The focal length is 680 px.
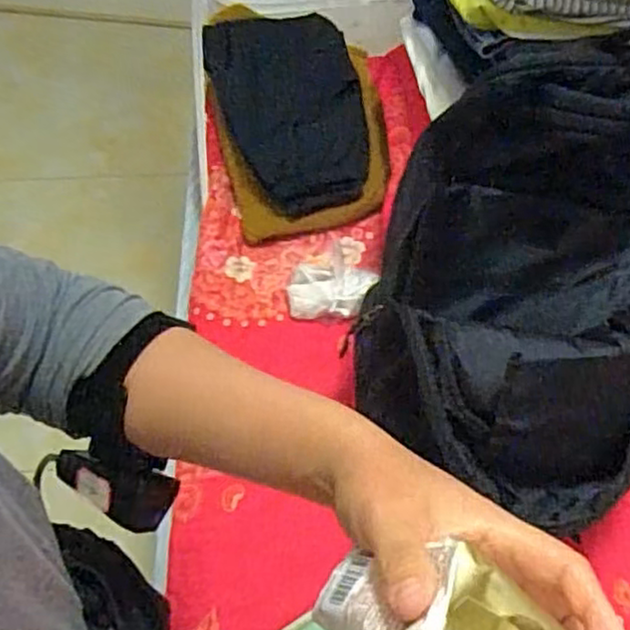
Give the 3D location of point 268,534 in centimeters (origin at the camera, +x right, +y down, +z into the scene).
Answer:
(-4.8, 24.0, 79.5)

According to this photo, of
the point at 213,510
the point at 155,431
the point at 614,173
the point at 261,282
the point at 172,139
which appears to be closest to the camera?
the point at 155,431

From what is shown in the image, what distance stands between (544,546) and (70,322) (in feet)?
0.884

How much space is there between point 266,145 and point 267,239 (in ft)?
0.488

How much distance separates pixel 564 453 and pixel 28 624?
438 millimetres

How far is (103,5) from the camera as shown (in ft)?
6.740

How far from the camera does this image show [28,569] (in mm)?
326

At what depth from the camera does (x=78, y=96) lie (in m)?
2.038

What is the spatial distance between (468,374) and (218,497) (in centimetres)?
36.0

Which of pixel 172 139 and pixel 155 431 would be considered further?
pixel 172 139

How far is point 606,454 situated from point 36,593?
45.8 centimetres

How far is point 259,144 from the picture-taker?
101.7 centimetres

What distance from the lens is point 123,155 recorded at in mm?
1929

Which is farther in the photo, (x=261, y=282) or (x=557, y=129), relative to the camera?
(x=261, y=282)

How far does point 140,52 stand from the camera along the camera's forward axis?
204.5cm

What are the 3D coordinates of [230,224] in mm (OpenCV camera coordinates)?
(-121, -134, 1002)

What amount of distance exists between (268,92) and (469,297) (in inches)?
19.57

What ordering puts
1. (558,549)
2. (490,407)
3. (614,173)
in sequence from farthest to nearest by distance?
(614,173) → (490,407) → (558,549)

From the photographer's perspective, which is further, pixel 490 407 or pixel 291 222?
pixel 291 222

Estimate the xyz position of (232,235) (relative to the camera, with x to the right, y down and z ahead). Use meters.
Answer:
(-0.115, -0.116, 0.989)

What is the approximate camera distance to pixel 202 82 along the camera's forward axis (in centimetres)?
102.4

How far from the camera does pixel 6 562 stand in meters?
0.304

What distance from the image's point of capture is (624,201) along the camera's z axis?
2.322ft
